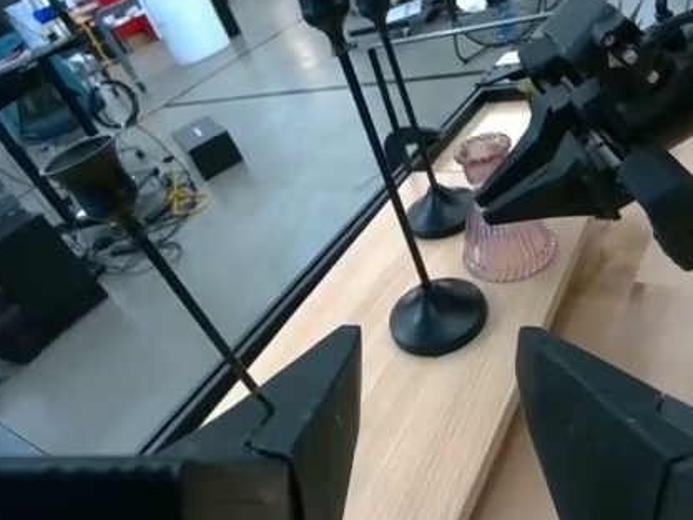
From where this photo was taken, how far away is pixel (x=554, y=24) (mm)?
roughly 287 mm
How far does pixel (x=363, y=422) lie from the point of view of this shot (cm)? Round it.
roughly 33 cm
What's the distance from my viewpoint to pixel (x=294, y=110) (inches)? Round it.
roughly 148 in
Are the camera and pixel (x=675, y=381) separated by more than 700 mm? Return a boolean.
false
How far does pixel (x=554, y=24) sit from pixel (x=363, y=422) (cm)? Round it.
roughly 26 cm
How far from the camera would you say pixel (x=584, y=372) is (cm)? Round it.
roughly 8 cm
